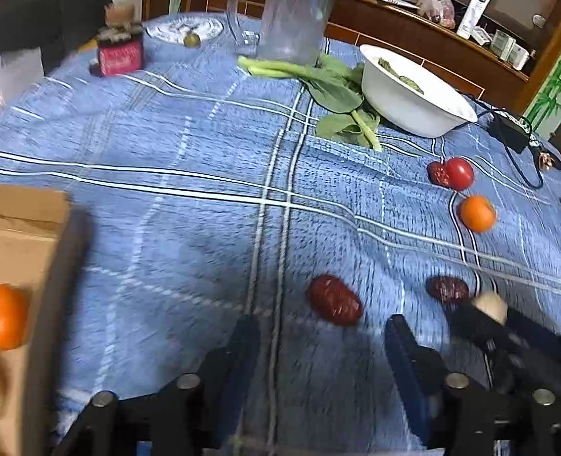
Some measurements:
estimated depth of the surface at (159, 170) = 20.0 centimetres
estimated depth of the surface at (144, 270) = 15.4 centimetres
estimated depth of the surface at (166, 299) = 14.7 centimetres
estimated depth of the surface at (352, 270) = 17.2 centimetres
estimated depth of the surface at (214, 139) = 22.7 centimetres
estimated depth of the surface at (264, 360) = 13.6 centimetres
